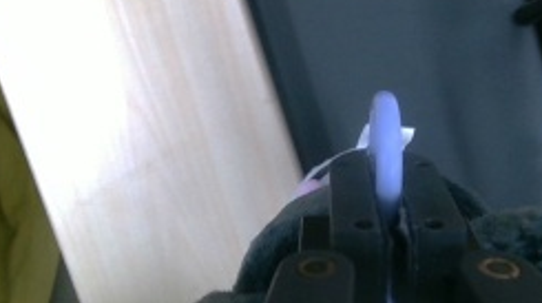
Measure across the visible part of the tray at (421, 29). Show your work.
Real size ≈ 13.8 cm
Edges: (274, 75), (510, 18)
Apparent size = √((510 - 274)² + (75 - 18)²) = 243 px
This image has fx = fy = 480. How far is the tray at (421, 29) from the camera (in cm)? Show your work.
Depth = focal length · real size / apparent size = 480 · 13.8 / 243 = 27.3 cm
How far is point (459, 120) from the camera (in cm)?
27.9
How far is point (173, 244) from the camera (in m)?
0.297
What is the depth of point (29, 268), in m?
0.353
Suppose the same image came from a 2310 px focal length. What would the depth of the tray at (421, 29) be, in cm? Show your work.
Depth = focal length · real size / apparent size = 2310 · 13.8 / 243 = 131.2 cm
